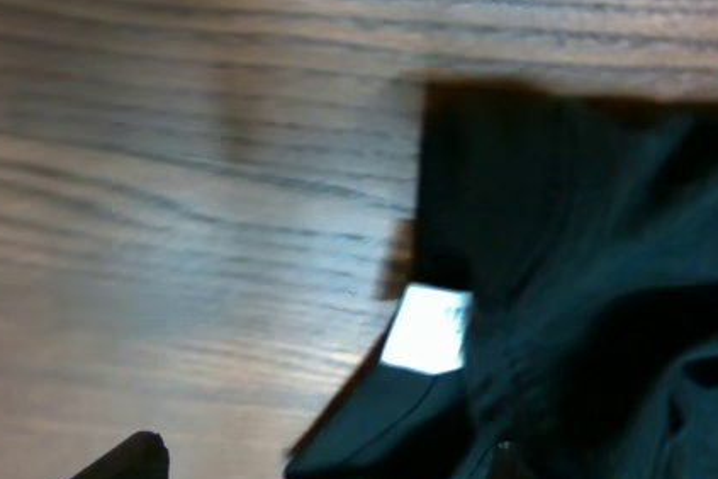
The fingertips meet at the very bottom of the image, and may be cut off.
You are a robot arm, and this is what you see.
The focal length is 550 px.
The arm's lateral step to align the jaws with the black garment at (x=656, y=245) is 8 centimeters to the right.
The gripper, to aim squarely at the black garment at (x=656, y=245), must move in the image up.
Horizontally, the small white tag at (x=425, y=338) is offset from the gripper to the right.
